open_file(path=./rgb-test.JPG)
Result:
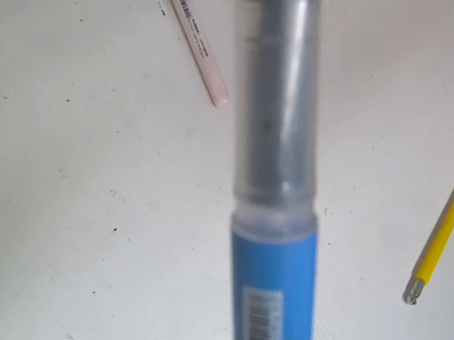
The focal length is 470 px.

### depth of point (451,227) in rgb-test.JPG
35 cm

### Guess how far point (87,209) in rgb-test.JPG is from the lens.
23 cm

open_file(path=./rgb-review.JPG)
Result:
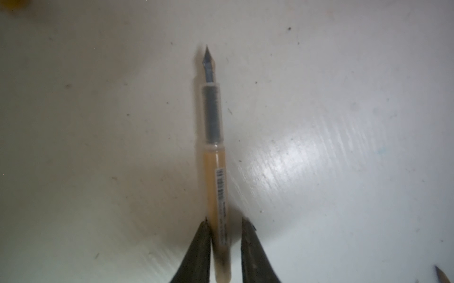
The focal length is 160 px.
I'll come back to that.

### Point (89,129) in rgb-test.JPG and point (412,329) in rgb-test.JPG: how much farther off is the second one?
6 cm

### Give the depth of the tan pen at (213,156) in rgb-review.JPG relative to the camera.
8 cm

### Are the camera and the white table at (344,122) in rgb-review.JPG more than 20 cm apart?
no

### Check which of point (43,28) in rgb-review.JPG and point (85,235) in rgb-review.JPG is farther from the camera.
point (85,235) in rgb-review.JPG

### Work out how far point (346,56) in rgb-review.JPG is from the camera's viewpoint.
8 cm

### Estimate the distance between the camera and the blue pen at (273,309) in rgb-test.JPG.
6 cm

